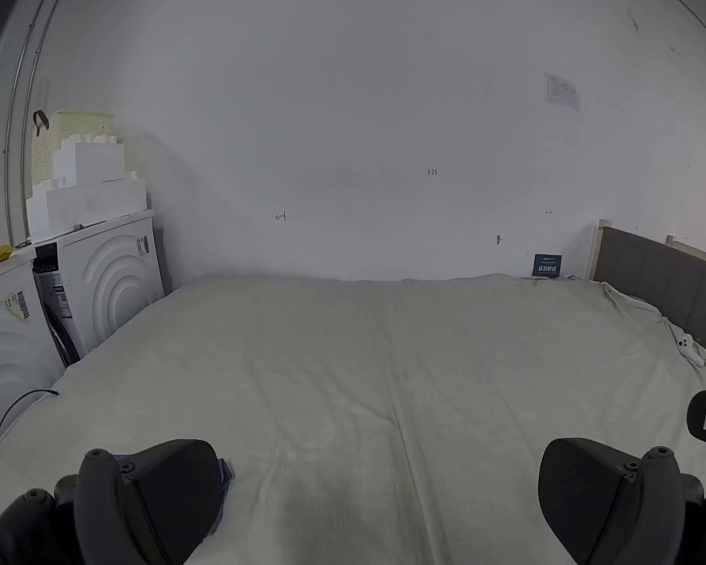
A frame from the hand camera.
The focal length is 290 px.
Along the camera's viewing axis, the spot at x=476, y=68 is 0.995 meters out.
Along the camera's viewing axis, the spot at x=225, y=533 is 0.263 meters out.
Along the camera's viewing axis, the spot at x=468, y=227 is 1.229 meters out.
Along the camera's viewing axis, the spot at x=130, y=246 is 0.967 meters out.
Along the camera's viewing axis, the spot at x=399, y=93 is 1.053 meters out.
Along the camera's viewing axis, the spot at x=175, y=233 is 1.260 meters out.
